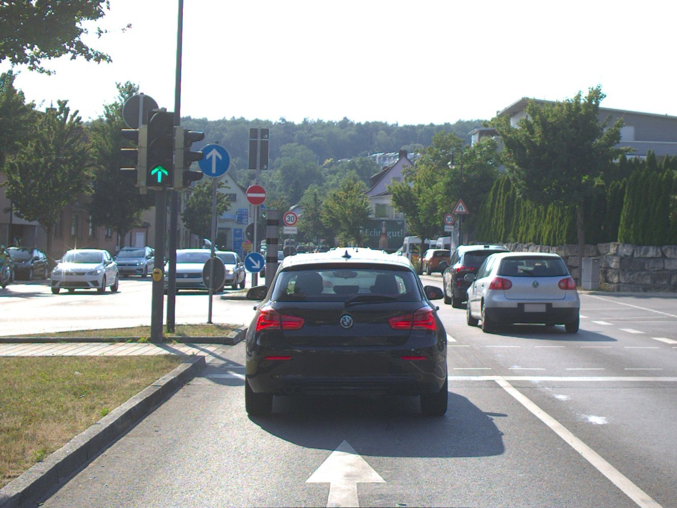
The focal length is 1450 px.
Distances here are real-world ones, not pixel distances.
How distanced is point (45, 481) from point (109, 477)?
95 cm

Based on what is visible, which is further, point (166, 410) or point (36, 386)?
point (36, 386)

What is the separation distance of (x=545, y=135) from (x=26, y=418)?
45.4 m

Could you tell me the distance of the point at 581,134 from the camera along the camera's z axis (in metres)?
53.5

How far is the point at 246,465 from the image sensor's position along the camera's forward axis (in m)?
10.1

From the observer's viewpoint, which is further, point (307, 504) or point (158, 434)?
point (158, 434)

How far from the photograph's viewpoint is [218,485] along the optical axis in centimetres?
926

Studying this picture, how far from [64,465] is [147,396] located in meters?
4.37

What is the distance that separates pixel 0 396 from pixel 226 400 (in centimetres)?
216

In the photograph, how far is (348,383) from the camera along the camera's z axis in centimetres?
1169

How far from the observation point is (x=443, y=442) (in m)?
11.3

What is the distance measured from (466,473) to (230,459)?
174 cm

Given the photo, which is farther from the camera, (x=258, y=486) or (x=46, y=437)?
(x=46, y=437)

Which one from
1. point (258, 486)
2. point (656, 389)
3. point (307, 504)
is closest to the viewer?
point (307, 504)

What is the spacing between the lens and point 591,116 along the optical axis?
5409 cm

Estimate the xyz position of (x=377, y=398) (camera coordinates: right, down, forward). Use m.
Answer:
(0.32, 1.16, 11.72)

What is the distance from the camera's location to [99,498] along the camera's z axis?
8729 millimetres

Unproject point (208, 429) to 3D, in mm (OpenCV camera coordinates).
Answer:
(-1077, 1438, 12000)

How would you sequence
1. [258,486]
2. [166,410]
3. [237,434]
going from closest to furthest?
[258,486] → [237,434] → [166,410]

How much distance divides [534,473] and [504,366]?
908cm

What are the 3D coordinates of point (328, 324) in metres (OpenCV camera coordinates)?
(-0.09, 0.57, 11.78)

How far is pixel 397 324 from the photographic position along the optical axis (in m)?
11.8

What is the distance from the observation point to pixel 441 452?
10682 mm
